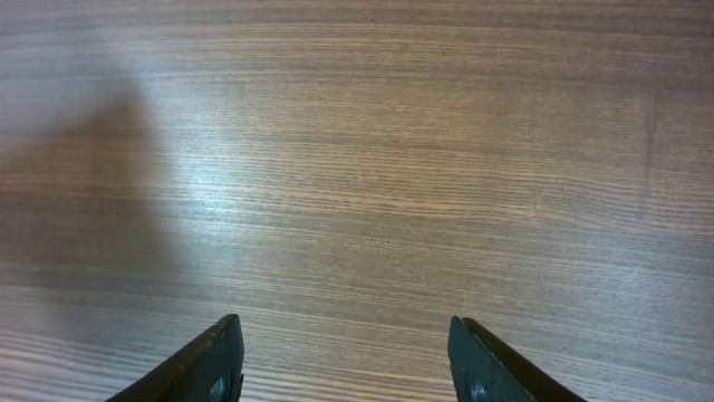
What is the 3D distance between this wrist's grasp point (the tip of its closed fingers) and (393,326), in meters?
0.19

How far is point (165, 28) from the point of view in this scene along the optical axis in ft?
1.03

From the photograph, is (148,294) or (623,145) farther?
(148,294)

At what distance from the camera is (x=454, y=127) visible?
0.28 meters

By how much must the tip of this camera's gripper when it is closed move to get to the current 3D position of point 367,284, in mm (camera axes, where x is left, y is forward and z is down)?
(-11, 179, 29)

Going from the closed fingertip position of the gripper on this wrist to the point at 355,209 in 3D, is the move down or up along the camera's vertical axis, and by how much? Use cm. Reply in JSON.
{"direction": "up", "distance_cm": 2.7}

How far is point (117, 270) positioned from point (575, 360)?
35.8cm

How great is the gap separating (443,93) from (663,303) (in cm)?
21.5

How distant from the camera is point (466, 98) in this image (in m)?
0.28

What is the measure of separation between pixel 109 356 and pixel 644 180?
0.43m

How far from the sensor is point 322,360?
27.2 cm

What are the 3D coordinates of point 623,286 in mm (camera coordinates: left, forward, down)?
(-191, 254, 61)

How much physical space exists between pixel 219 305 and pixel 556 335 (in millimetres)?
253

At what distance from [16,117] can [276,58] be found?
0.24 metres

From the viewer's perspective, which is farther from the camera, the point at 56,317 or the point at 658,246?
the point at 56,317

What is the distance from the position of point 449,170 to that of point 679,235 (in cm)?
16.7

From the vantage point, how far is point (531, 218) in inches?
10.44

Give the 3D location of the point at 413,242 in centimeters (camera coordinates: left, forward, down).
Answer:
(-4.5, 27.3, 3.2)

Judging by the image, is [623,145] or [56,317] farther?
[56,317]

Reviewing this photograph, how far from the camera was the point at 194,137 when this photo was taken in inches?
11.82

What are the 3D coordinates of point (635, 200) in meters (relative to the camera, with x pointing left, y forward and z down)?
(-0.203, 0.259, 0.000)

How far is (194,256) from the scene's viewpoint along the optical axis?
291 millimetres

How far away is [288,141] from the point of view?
29.1cm

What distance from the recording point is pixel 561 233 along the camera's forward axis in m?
0.26

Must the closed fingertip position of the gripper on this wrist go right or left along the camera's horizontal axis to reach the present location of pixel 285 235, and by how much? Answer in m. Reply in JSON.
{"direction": "left", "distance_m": 0.054}
